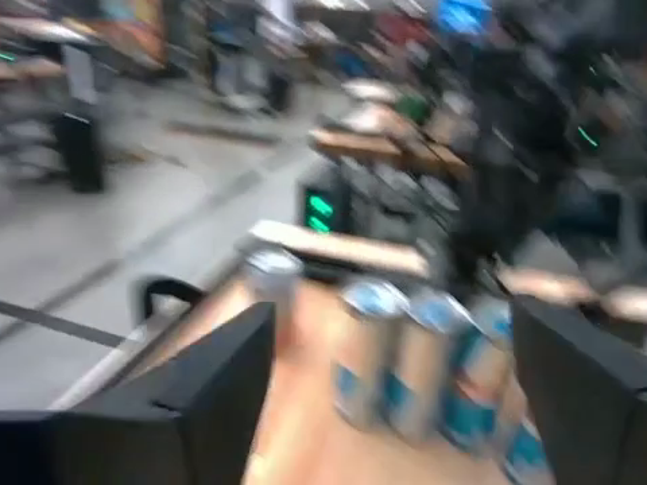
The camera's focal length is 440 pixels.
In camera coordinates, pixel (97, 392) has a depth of 1.6 feet.
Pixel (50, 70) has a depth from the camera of 10.9 feet.
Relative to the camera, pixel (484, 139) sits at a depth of 1.3 feet.
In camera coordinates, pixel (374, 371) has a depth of 1.3 feet.
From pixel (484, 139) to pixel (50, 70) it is 12.5 feet.
